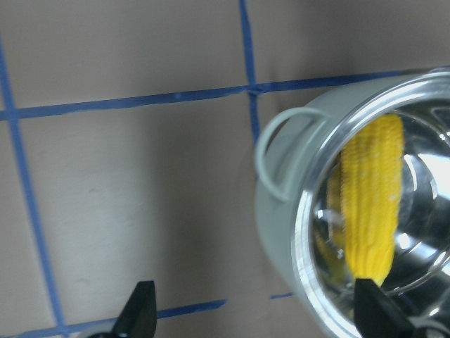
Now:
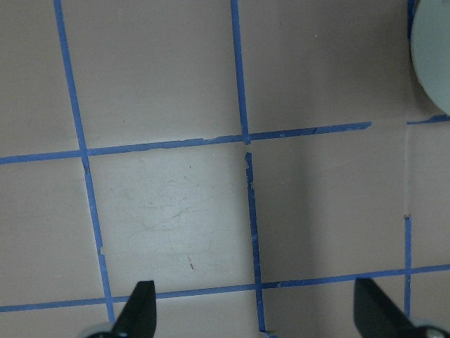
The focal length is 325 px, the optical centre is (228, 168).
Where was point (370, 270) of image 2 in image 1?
out of view
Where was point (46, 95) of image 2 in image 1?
out of view
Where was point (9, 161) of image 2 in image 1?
out of view
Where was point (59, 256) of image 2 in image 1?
out of view
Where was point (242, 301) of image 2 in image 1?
out of view
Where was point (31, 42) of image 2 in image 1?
out of view
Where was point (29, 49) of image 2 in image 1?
out of view
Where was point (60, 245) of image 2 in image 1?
out of view
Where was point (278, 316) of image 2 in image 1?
out of view
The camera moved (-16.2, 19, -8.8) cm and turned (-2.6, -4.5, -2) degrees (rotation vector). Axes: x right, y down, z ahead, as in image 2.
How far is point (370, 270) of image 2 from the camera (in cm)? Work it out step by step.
Same point in image 1: out of view, so can't triangulate
Estimated depth ≈ 52.7 cm
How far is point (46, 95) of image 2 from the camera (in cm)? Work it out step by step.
Same point in image 1: out of view, so can't triangulate
Estimated depth ≈ 46.7 cm
